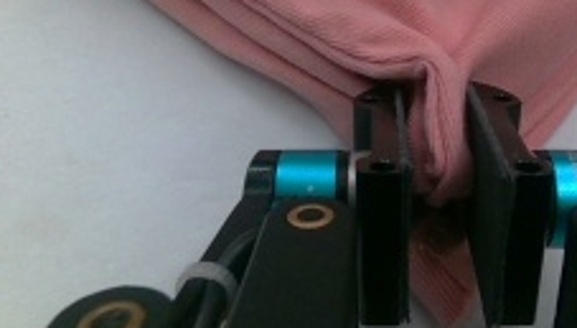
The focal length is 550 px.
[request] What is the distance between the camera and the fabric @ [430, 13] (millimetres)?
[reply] approximately 99 millimetres
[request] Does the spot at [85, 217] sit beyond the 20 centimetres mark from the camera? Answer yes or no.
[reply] no
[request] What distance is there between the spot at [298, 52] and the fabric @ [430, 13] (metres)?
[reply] approximately 0.026 metres
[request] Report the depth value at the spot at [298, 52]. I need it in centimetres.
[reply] approximately 10.5 centimetres
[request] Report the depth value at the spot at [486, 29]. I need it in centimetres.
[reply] approximately 9.5 centimetres
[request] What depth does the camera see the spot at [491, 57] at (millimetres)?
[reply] approximately 94 millimetres
